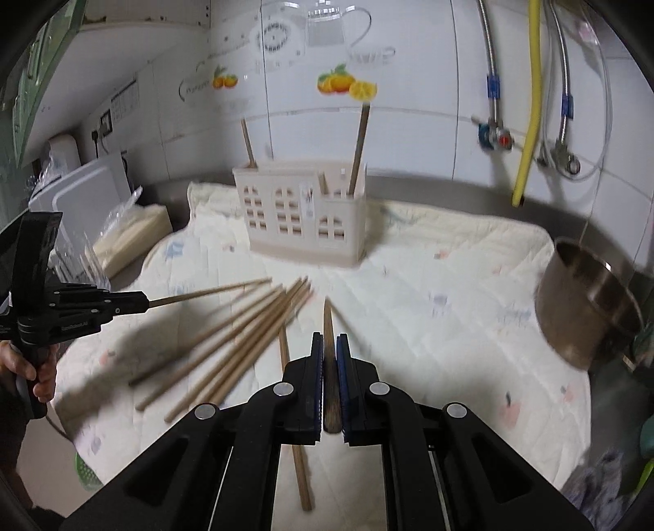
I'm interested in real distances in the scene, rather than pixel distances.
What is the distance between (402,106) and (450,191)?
0.524 ft

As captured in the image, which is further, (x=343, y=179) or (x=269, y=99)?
(x=269, y=99)

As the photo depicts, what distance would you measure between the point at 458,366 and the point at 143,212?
0.699 metres

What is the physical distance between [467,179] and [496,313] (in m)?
0.231

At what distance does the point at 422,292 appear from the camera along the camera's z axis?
1.023 ft

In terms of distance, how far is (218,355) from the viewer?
247 millimetres

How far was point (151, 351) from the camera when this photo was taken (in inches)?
9.71

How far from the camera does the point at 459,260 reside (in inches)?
14.16

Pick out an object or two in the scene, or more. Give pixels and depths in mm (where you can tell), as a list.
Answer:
- loose chopsticks (241, 339): 262 mm
- metal pot (589, 306)
- pale quilted cloth (429, 311): 284 mm
- cream utensil holder (303, 217): 333 mm

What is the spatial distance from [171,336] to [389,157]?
0.423 metres

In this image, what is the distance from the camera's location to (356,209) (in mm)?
309

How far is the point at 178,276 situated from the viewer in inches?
14.40

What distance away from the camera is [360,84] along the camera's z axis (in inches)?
12.39

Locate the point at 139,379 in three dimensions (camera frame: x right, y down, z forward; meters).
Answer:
(-0.214, 0.117, 0.211)

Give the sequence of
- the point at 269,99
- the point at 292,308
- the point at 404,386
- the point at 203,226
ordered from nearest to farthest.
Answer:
the point at 404,386 → the point at 292,308 → the point at 269,99 → the point at 203,226

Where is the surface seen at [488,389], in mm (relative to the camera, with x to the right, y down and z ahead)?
(157, 109, 189)

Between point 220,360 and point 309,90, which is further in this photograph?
point 309,90

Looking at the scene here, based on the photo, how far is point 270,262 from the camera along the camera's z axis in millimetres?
386
